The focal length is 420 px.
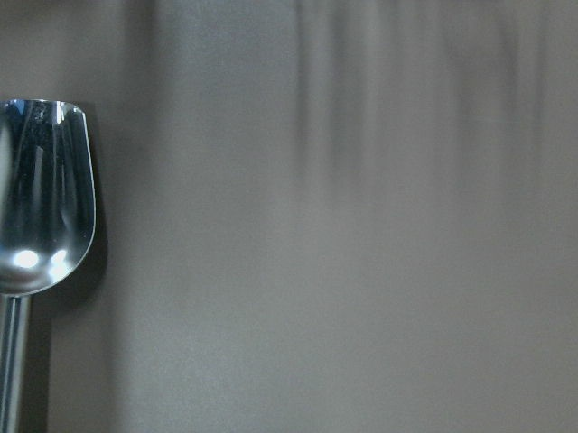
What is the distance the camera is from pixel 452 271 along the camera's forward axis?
38.8 cm

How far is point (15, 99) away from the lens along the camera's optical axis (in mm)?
305

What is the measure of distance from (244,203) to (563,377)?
359 millimetres

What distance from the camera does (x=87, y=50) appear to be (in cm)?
32.8

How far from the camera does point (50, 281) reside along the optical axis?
0.291 m

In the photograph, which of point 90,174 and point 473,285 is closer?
point 90,174

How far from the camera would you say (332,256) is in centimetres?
36.7

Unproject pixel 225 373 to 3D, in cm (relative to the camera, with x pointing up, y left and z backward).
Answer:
(-13.2, 5.4, -35.0)

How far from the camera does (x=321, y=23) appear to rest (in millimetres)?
364

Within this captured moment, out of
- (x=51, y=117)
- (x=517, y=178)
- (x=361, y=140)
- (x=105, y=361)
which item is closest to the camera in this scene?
(x=51, y=117)

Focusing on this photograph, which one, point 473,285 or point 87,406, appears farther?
point 473,285

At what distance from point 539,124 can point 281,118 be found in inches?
10.02

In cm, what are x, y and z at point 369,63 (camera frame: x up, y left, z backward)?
(13.5, -7.1, -37.2)

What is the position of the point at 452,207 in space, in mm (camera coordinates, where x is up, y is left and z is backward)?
(7, -150, -387)

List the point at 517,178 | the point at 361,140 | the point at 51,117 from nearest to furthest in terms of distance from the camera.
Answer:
1. the point at 51,117
2. the point at 361,140
3. the point at 517,178

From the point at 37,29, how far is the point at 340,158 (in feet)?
0.859

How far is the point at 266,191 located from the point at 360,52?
0.492 ft

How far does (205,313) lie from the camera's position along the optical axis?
34.7 cm

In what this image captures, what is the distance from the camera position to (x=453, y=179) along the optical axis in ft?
1.272

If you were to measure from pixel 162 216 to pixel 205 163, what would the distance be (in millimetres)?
56

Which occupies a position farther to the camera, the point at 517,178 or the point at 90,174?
the point at 517,178

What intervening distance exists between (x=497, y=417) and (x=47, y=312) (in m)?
0.411

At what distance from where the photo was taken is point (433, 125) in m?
0.384
